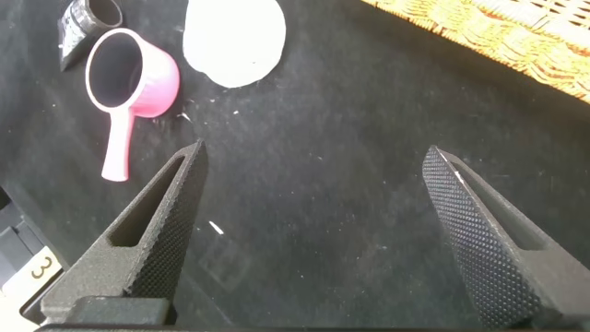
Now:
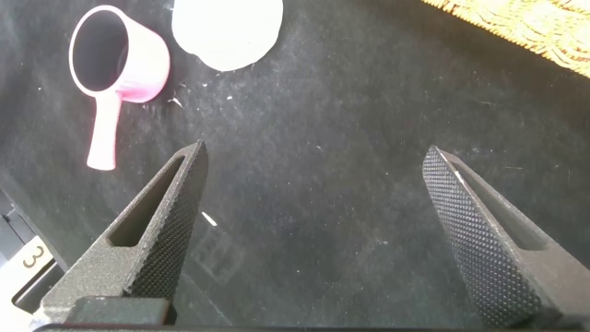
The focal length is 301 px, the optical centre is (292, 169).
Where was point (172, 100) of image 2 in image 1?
[181, 114]
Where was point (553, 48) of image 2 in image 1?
[532, 66]
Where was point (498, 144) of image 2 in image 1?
[486, 154]
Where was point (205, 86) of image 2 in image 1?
[212, 101]
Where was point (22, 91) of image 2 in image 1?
[37, 108]
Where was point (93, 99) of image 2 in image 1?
[108, 114]
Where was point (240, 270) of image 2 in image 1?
[246, 277]
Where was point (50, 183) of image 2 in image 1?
[61, 195]
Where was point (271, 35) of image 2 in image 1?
[275, 54]
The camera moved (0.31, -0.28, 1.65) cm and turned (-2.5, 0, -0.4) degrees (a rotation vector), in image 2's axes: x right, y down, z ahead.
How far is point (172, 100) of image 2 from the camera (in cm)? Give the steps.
Match in image 1: (181, 114)
Lens distortion: small
With the camera's turn undone = (181, 114) rotated by (2.5, 0, 0.4) degrees = (180, 100)
Shift in x = 180 - 172 = 8 px, too small to triangulate
Depth by eye ≈ 32.4 cm
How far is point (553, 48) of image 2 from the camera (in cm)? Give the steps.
Match in image 1: (532, 66)
Lens distortion: small
With the camera's turn undone = (532, 66) rotated by (2.5, 0, 0.4) degrees = (537, 53)
Shift in x = 537 - 553 = -16 px
Pixels from centre = 537 - 292 = 245 px
Depth = (focal length · move right - pixels from centre · move ahead) / shift = (301 · 0.31 - 245 · 1.65) / (-16) = (93.31 - 404.25) / (-16) = -310.94 / (-16) = 19.4 cm
